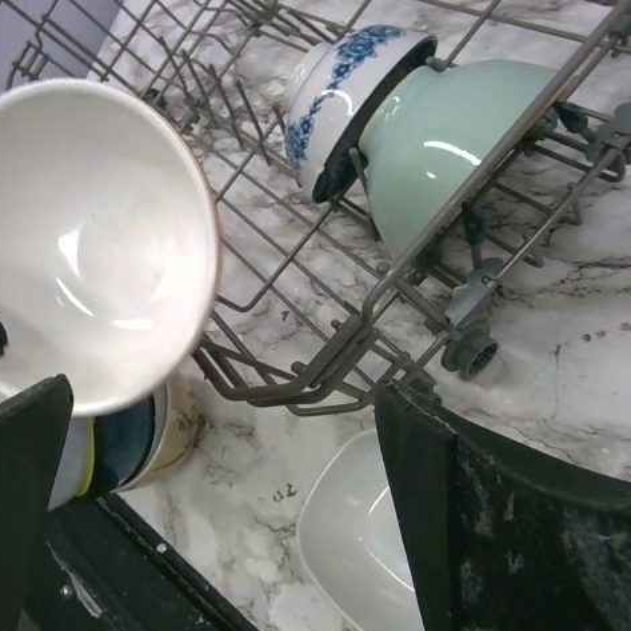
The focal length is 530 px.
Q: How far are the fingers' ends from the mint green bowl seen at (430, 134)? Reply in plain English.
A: It measures 16.6 cm.
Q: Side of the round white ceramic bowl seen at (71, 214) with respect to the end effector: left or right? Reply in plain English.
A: My answer: left.
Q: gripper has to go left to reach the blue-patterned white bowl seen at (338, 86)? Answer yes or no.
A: No
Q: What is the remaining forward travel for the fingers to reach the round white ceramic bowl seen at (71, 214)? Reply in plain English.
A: Around 8.3 cm forward.
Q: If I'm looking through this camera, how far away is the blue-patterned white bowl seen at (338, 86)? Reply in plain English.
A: About 28.3 cm.
